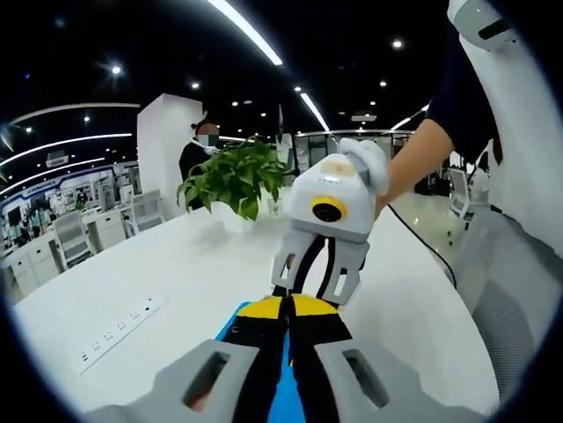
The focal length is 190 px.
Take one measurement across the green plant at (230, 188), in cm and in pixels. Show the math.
Physical span: about 30.6 cm
Edge pixels: (205, 207), (276, 157)
Span in the image = sqrt((276 - 205)^2 + (207 - 157)^2) = 87 px
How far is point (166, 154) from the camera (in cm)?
250.2
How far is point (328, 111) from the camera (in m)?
4.814
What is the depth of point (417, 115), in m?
4.109
